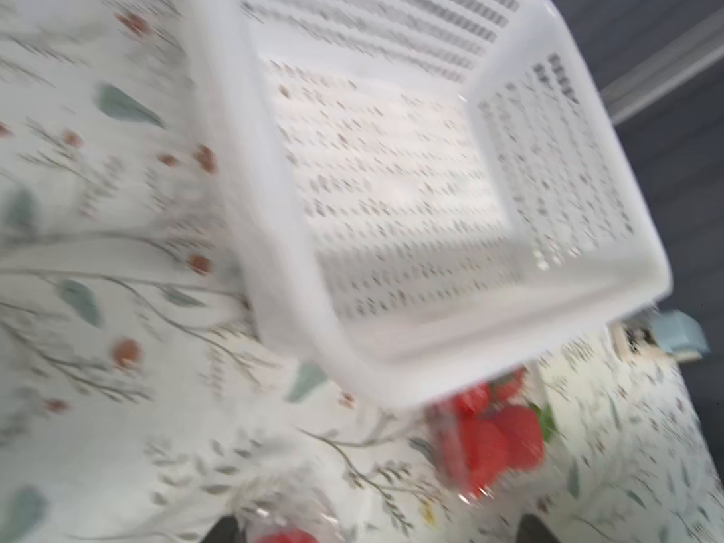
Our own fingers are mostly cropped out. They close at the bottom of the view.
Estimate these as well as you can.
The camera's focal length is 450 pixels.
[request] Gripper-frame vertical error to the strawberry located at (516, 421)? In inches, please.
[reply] down 4.4 inches
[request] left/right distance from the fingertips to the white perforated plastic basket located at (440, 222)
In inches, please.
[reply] right 2.0 inches
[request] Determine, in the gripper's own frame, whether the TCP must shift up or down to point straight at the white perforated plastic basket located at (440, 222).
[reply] down
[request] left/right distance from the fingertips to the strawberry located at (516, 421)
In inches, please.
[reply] right 3.5 inches
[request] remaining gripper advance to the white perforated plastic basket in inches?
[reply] roughly 10.9 inches
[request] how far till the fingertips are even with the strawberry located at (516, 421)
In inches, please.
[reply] roughly 6.0 inches
